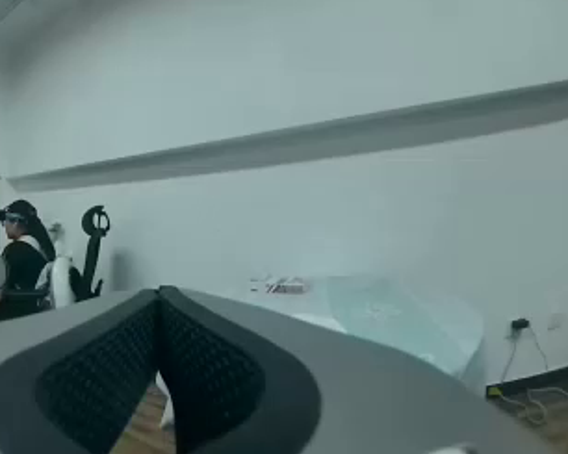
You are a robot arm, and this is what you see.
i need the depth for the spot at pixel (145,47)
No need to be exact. I'd estimate 1.4 m.
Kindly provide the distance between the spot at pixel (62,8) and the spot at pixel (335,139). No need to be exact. That's roughly 2.6 m.
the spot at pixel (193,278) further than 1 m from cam Yes
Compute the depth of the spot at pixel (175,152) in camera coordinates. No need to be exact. It's roughly 1.6 m from the lens.
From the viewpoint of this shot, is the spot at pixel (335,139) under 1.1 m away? No
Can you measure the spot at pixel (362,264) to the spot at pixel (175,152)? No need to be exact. Best guess: 1.2 m.
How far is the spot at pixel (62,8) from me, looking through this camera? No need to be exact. It's about 1.5 m away.
